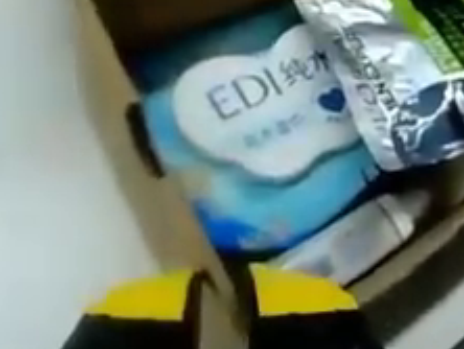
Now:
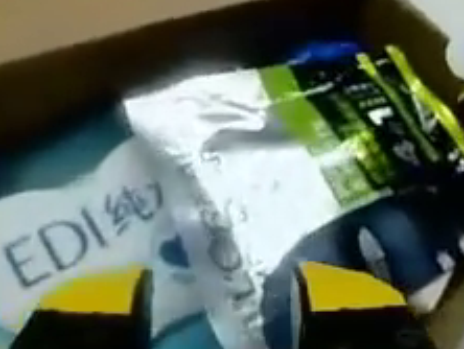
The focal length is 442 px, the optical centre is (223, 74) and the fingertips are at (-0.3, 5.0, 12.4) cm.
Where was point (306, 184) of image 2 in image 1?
[419, 61]
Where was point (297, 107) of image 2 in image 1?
[411, 13]
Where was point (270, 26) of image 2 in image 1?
out of view
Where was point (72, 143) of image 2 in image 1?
[253, 26]
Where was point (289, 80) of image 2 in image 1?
out of view
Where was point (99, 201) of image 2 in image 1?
[275, 64]
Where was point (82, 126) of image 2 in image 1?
[260, 15]
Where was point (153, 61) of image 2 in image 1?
out of view
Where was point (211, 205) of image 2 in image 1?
[356, 66]
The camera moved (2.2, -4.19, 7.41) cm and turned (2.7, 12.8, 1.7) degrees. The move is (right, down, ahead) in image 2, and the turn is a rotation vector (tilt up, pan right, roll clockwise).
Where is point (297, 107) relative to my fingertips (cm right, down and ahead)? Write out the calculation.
Same point in image 1: (411, 13)
Lens distortion: too large to triangulate
Depth by eye ≈ 19.2 cm
Right of the camera = (x - centre x) · depth / focal length = (297 - 223) · 19.2 / 442 = 3.2 cm
Down from the camera = (y - centre y) · depth / focal length = (107 - 74) · 19.2 / 442 = 1.4 cm
From the fingertips = (right, down, depth) - fingertips = (3.2, 1.4, 19.2) - (-0.3, 5.0, 12.4) = (3.5, -3.6, 6.8) cm
If I closed now, would that point be between the fingertips? no
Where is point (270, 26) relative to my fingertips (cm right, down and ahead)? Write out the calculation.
Same point in image 1: out of view, so can't triangulate
Depth by eye ≈ 21.6 cm
Right of the camera = (x - centre x) · depth / focal length = (270 - 223) · 21.6 / 442 = 2.3 cm
Down from the camera = (y - centre y) · depth / focal length = (26 - 74) · 21.6 / 442 = -2.3 cm
From the fingertips = (right, down, depth) - fingertips = (2.3, -2.3, 21.6) - (-0.3, 5.0, 12.4) = (2.6, -7.3, 9.2) cm
If I closed now, would that point be between the fingertips? no
